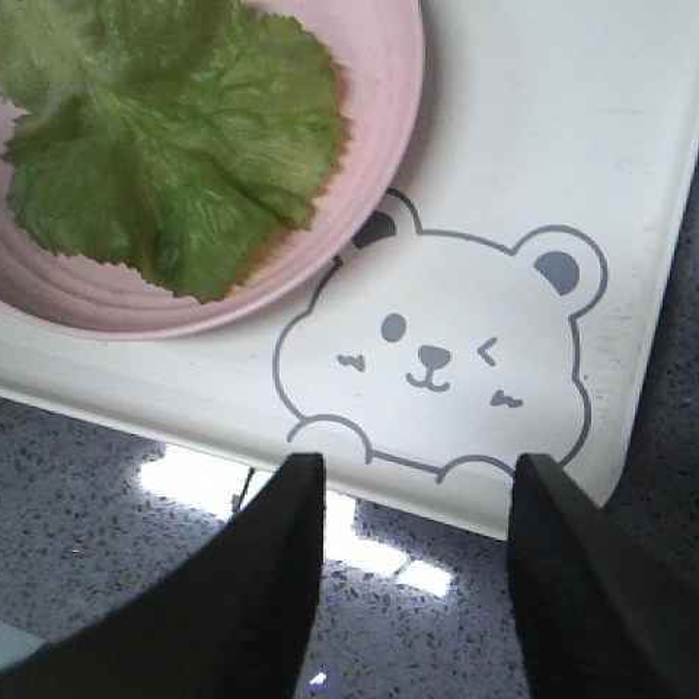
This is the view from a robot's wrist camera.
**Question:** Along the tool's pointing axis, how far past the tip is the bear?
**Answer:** 136 millimetres ahead.

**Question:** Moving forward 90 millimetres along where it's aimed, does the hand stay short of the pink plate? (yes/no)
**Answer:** yes

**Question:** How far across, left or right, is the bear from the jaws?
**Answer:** About 5 millimetres to the right.

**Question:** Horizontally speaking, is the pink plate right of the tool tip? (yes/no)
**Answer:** no

